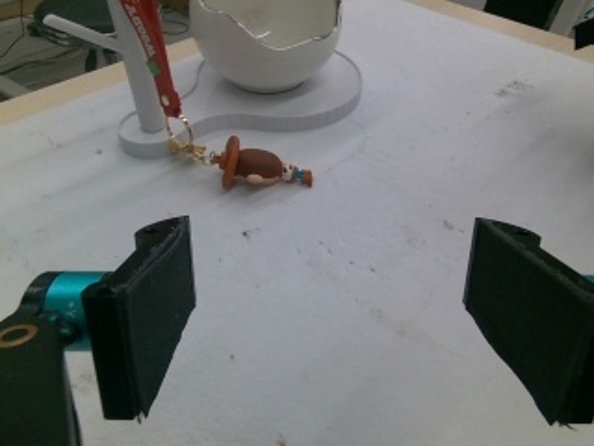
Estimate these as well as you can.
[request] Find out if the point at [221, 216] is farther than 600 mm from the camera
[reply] No
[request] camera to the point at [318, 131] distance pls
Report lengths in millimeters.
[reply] About 366 mm.
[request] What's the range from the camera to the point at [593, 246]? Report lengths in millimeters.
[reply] Roughly 286 mm.
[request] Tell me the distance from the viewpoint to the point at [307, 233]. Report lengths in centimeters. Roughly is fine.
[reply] 28 cm.
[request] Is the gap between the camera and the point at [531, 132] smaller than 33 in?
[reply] Yes
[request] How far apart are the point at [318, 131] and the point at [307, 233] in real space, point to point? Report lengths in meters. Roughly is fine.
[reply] It comes to 0.12 m.
